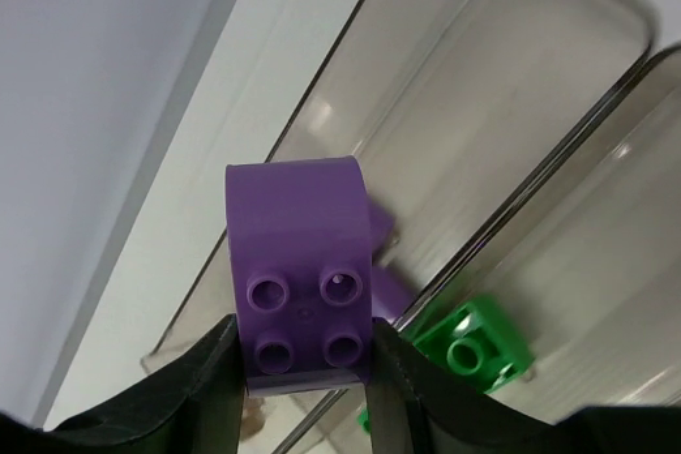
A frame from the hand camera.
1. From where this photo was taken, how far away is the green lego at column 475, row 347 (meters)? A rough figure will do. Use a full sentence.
Relative to the camera, the green lego at column 475, row 347 sits at a depth of 0.19 meters.
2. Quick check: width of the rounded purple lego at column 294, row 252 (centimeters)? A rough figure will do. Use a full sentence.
Width-wise, the rounded purple lego at column 294, row 252 comes in at 3 centimeters.
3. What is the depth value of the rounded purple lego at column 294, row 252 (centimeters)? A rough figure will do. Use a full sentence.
The distance between the lens and the rounded purple lego at column 294, row 252 is 12 centimeters.
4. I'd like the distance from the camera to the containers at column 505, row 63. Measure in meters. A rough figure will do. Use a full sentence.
Along the camera's viewing axis, the containers at column 505, row 63 is 0.19 meters out.
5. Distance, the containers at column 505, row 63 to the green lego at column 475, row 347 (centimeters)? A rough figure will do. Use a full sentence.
The real-world distance between the containers at column 505, row 63 and the green lego at column 475, row 347 is approximately 11 centimeters.
